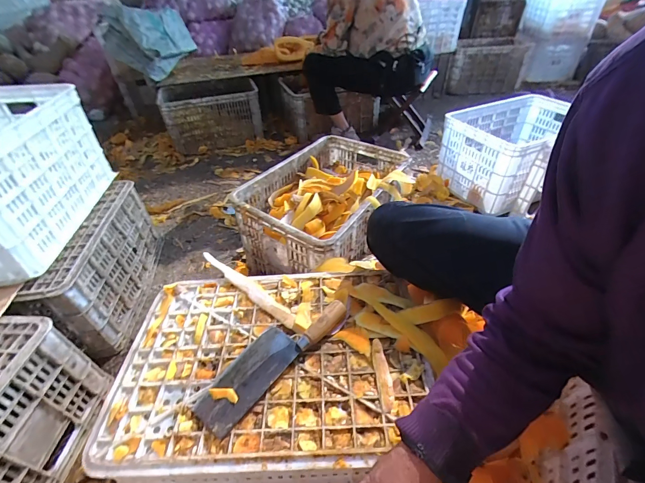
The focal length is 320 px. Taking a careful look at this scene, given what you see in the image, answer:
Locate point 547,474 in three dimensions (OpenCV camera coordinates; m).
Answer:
(0.365, 0.379, 0.513)

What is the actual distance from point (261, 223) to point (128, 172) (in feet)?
3.580

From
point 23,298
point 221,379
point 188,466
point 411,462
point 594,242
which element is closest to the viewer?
point 594,242

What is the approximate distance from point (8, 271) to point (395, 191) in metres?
0.946

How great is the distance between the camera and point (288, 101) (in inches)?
69.33

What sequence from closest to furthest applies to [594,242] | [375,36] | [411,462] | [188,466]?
1. [594,242]
2. [411,462]
3. [188,466]
4. [375,36]

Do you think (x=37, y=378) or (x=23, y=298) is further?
(x=23, y=298)

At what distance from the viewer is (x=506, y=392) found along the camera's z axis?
316 millimetres

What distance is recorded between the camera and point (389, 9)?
1506mm

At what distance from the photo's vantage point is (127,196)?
3.255ft

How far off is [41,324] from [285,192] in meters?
0.685

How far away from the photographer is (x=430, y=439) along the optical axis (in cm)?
30.0

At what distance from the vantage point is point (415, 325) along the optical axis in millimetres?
547

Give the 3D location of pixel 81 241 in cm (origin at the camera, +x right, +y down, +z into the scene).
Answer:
(-62.1, -0.1, 81.4)

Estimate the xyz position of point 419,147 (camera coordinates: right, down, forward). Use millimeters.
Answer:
(554, -533, 1792)

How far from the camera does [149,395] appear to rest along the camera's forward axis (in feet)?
1.630

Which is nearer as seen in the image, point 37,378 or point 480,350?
point 480,350

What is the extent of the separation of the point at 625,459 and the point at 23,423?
0.938 m

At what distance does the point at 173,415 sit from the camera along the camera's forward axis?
0.472m

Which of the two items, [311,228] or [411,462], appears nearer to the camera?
[411,462]

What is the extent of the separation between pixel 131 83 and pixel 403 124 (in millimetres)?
1596

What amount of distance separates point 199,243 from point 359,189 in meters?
0.643

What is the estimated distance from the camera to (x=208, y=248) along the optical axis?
1174 mm
